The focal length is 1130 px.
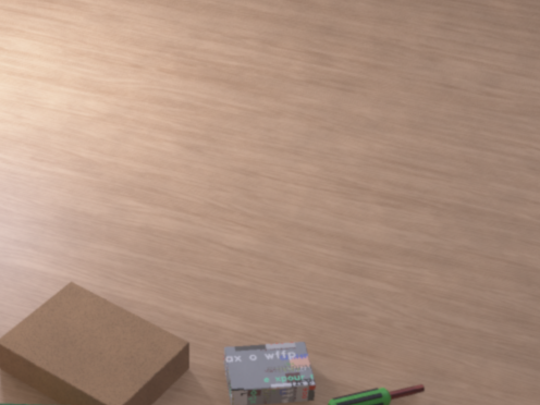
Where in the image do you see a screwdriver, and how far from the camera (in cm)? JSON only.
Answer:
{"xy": [367, 401], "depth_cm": 117.7}

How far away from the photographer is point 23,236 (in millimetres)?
1393

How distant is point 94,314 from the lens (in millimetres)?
1229

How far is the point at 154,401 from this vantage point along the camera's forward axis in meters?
1.182

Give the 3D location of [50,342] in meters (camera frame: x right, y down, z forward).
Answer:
(-0.233, 0.149, 1.190)

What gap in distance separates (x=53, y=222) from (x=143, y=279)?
0.159 meters

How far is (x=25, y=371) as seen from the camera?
118.2 cm

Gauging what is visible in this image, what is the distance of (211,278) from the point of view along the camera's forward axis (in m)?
1.349

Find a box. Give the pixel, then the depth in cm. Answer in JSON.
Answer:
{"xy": [269, 373], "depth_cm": 119.2}

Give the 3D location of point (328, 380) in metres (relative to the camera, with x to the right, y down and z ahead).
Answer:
(0.063, 0.193, 1.224)

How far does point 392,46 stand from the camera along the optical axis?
182.1 centimetres

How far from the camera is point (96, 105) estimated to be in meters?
1.641

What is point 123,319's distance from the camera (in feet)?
4.017
